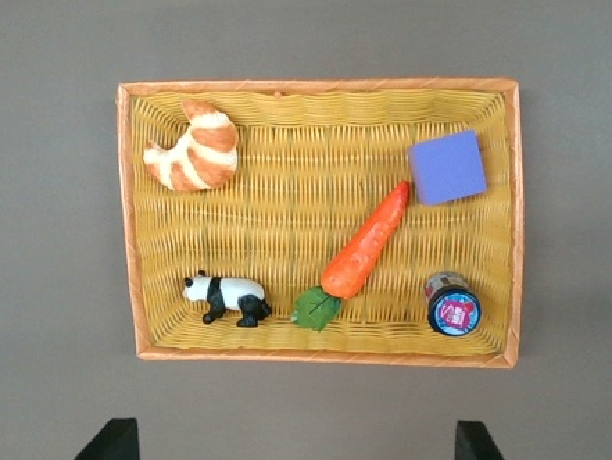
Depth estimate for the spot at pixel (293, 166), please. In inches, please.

23.4 in

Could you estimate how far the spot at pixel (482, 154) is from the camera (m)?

0.547 m

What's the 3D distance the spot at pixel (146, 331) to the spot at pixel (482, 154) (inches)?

15.7 in

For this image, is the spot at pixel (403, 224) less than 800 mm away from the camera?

yes

